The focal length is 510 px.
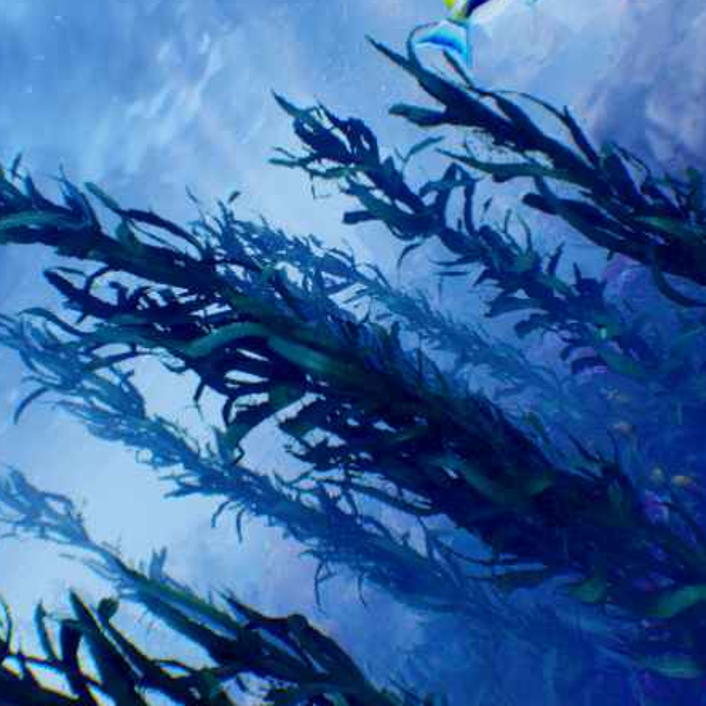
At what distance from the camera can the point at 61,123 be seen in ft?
40.1

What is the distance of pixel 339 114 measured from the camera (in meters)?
25.9

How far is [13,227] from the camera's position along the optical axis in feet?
9.42

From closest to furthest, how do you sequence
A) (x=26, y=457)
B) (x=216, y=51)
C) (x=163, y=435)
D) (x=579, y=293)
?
1. (x=579, y=293)
2. (x=163, y=435)
3. (x=216, y=51)
4. (x=26, y=457)

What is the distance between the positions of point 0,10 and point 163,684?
11363 mm

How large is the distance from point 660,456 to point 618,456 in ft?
2.36

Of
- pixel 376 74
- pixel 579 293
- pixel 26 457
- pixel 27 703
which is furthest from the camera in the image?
pixel 26 457

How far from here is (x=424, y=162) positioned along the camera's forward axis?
2254 centimetres

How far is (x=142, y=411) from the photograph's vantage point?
646 cm

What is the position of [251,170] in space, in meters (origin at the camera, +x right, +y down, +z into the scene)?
(-7.47, -13.51, 35.99)

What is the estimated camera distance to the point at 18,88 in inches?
399

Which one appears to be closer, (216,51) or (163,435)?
(163,435)

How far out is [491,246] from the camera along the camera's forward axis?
5.29 m

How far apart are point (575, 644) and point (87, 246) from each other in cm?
668

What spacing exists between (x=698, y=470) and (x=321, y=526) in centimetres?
424

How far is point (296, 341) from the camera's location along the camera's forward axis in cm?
326

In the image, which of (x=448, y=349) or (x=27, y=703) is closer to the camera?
(x=27, y=703)

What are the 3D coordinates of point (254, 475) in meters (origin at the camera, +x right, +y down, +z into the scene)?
(-1.25, 1.50, 6.63)

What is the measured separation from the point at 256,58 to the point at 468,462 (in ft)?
82.3

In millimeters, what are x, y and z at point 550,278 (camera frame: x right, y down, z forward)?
(1886, -736, 4912)

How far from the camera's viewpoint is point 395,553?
19.5ft

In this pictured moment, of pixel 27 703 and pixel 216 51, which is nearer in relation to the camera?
pixel 27 703

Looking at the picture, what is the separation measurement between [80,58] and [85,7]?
4.06ft
